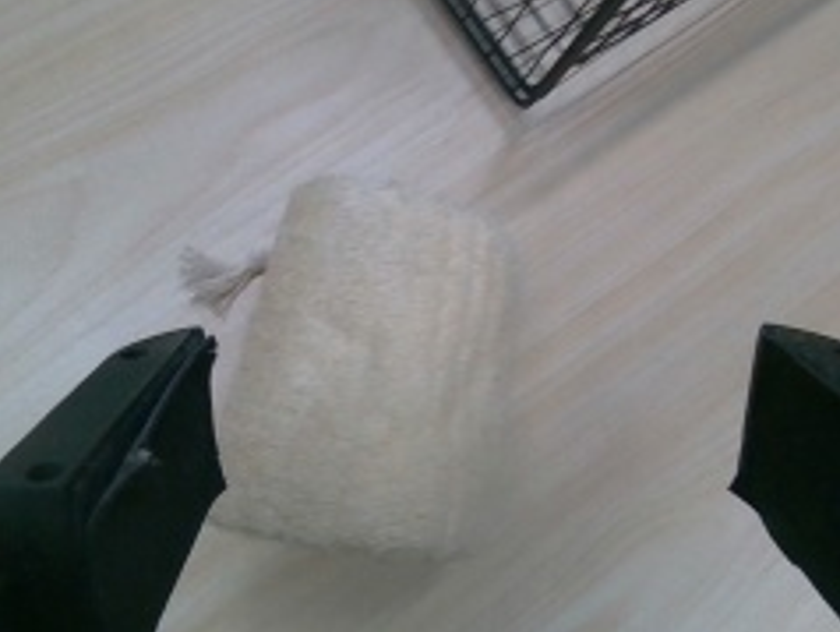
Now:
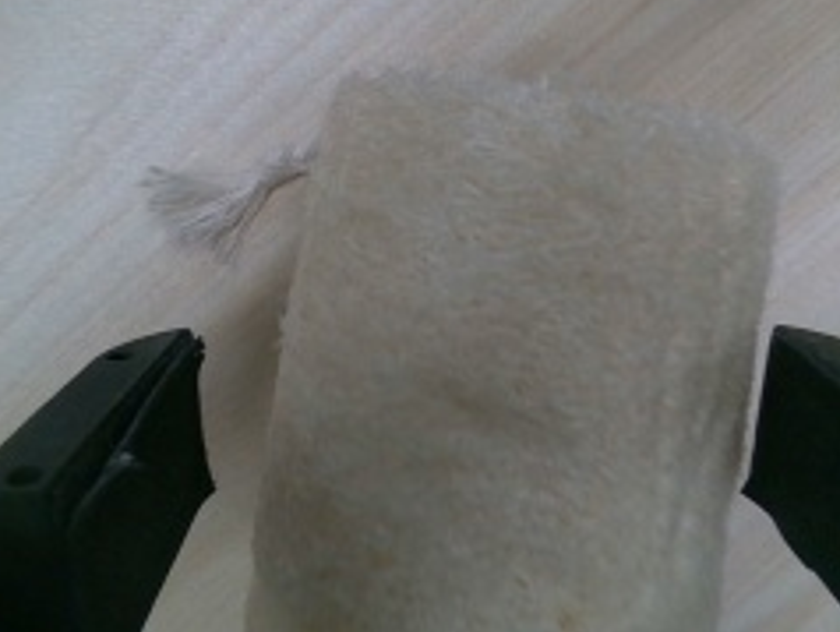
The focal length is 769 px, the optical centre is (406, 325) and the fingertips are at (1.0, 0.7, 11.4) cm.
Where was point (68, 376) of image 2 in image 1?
[87, 373]
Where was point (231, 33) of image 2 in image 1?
[242, 189]
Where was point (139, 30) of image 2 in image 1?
[193, 182]
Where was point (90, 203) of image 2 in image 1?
[144, 271]
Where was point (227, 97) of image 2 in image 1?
[236, 221]
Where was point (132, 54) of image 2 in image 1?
[187, 194]
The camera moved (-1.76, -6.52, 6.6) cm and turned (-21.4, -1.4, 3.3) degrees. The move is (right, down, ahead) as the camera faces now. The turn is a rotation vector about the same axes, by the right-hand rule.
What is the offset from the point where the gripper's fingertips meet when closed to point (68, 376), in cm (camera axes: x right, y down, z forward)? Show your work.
Same point in image 1: (87, 373)
Lens distortion: small
Corrected for the turn = (87, 373) rotated by (21.4, 1.4, -3.3) degrees = (91, 98)
Shift in y = 98 - 376 = -278 px
Pixels from centre = 98 - 325 = -227 px
Depth = (focal length · move down - pixels from centre · move ahead) / shift = (769 · (-6.52) - (-227) · 6.6) / (-278) = (-5013.88 - (-1498.2)) / (-278) = -3515.68 / (-278) = 12.6 cm
Right of the camera = (x - centre x) · depth / focal length = (68 - 406) · 12.6 / 769 = -5.5 cm
Down from the camera = (y - centre y) · depth / focal length = (376 - 325) · 12.6 / 769 = 0.8 cm
Offset = (right, down, depth) - fingertips = (-5.5, 0.8, 12.6) - (1.0, 0.7, 11.4) = (-6.5, 0.1, 1.2) cm
Between the fingers? no
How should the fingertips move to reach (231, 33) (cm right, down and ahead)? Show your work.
Same point in image 1: (242, 189)
Lens distortion: small
Corrected for the turn = (242, 189) rotated by (21.4, 1.4, -3.3) degrees = (221, -131)
Shift in y = -131 - 33 = -164 px
Pixels from centre = -131 - 325 = -456 px
Depth = (focal length · move down - pixels from centre · move ahead) / shift = (769 · (-6.52) - (-456) · 6.6) / (-164) = (-5013.88 - (-3009.6)) / (-164) = -2004.28 / (-164) = 12.2 cm
Right of the camera = (x - centre x) · depth / focal length = (231 - 406) · 12.2 / 769 = -2.8 cm
Down from the camera = (y - centre y) · depth / focal length = (33 - 325) · 12.2 / 769 = -4.6 cm
Offset = (right, down, depth) - fingertips = (-2.8, -4.6, 12.2) - (1.0, 0.7, 11.4) = (-3.8, -5.3, 0.8) cm
Between the fingers? no
